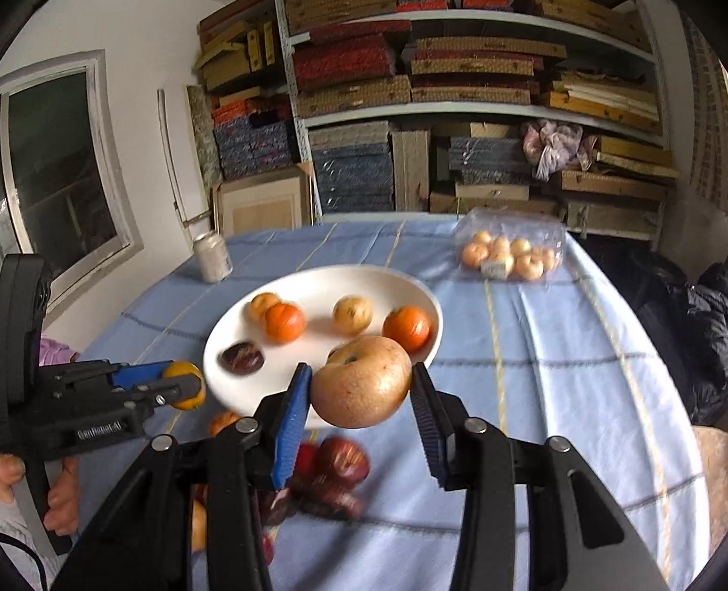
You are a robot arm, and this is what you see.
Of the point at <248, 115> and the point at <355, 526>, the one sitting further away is the point at <248, 115>.
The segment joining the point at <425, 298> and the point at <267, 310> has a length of 17.5 cm.
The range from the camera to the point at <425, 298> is 31.8 cm.
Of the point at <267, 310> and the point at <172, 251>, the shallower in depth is the point at <267, 310>.
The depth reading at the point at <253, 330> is 34.5 cm.
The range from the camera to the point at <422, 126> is 120.9 cm.
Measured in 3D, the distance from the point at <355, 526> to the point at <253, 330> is 26.1 cm.
